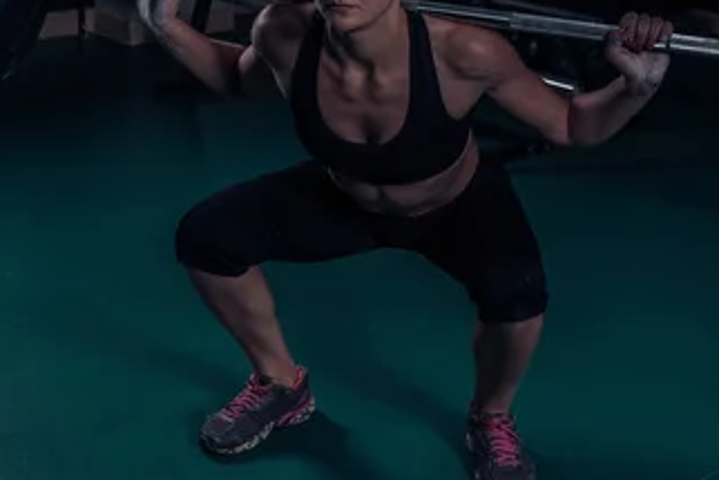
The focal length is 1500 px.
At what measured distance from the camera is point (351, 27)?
6.02ft

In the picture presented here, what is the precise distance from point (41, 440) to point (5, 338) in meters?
0.37

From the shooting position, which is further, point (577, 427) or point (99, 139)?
point (99, 139)

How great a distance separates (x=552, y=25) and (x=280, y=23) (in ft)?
1.27

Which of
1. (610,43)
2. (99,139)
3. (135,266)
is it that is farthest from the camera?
(99,139)

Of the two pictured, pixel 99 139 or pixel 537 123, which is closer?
pixel 537 123

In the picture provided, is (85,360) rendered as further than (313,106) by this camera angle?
Yes

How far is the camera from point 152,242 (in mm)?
2967

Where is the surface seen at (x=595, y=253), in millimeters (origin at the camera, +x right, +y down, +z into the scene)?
(475, 27, 3014)

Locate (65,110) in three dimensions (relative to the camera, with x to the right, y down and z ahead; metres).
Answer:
(-0.74, -0.33, 3.81)

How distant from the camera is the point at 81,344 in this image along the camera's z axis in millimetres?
2514

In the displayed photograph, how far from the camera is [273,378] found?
2253mm

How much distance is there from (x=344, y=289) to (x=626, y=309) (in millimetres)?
519

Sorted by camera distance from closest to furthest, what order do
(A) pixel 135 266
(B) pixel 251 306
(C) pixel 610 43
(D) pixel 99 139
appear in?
(C) pixel 610 43 < (B) pixel 251 306 < (A) pixel 135 266 < (D) pixel 99 139

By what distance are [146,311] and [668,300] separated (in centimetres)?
96

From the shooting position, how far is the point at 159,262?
287 cm

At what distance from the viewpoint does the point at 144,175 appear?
3.36 m

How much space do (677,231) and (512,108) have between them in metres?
1.29

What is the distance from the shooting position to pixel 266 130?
3751 millimetres

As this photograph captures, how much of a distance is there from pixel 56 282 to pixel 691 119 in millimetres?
1986

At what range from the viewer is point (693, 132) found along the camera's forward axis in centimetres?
392

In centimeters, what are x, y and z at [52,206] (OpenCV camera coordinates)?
(-64, -7, 314)

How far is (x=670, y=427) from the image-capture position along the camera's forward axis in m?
2.30
